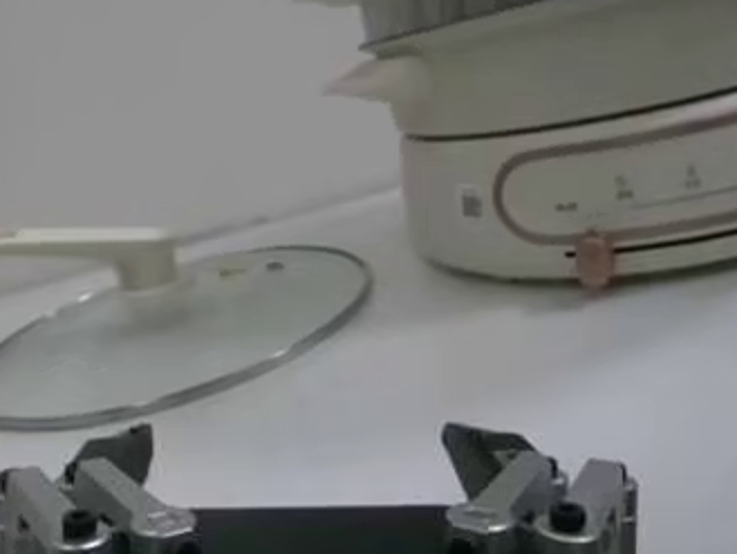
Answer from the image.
How much more distant from the viewpoint is pixel column 189, row 158 than pixel column 283, row 277? Answer in a sentence.
I'd say 207 mm.
Which one is less deep in the scene, pixel column 72, row 294 or pixel column 171, row 297? Answer in a sentence.
Pixel column 171, row 297 sits closer.
How far is pixel column 330, row 144 from me, looking through this camera? Answer in a sentence.
It's 758 mm away.
For the log: distance between pixel column 92, row 409 and pixel column 171, row 297? Tell me briefly.
~129 mm
Pixel column 92, row 409 and pixel column 137, row 530: which one is nearer to the camera? Tell me briefly.
Pixel column 137, row 530, it seems.
